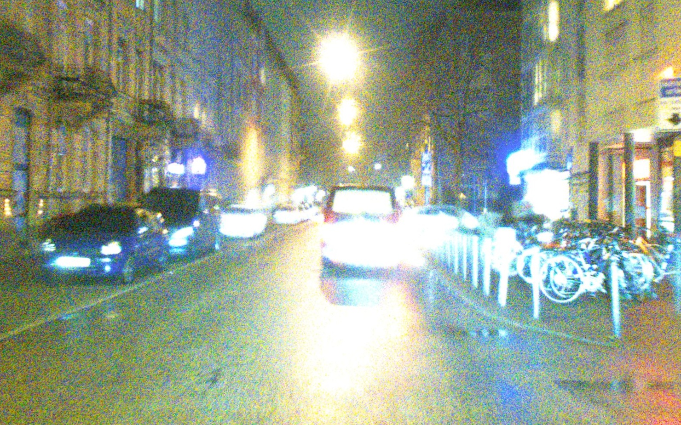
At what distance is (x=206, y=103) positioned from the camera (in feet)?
148

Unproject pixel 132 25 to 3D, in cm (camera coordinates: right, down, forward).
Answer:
(-817, -701, 2952)

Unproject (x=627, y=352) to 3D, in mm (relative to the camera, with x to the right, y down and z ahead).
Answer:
(3082, 1433, 7872)

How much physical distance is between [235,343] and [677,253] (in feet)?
26.0

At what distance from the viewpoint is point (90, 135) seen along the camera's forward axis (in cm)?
2604

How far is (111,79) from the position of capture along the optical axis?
23.9m

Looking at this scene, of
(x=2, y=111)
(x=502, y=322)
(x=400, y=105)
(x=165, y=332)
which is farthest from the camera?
(x=400, y=105)

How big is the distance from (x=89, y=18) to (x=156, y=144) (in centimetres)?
746

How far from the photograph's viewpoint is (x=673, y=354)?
7757 millimetres

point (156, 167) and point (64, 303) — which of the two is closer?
point (64, 303)

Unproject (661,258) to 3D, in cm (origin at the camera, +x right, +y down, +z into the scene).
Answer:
(534, 74, 1215)

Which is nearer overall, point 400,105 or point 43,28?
point 43,28

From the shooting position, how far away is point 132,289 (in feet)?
44.6

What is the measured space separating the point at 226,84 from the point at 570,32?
24902mm

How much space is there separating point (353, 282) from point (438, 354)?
27.8ft

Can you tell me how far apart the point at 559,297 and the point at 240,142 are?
1861 inches

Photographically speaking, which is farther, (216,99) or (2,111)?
(216,99)

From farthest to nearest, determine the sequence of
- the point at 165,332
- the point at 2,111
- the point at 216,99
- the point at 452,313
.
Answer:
1. the point at 216,99
2. the point at 2,111
3. the point at 452,313
4. the point at 165,332

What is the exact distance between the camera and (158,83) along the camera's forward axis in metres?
33.9

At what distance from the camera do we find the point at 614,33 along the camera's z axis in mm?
21084

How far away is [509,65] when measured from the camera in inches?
2218

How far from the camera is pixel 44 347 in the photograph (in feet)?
26.8

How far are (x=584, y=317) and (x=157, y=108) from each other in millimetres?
25334
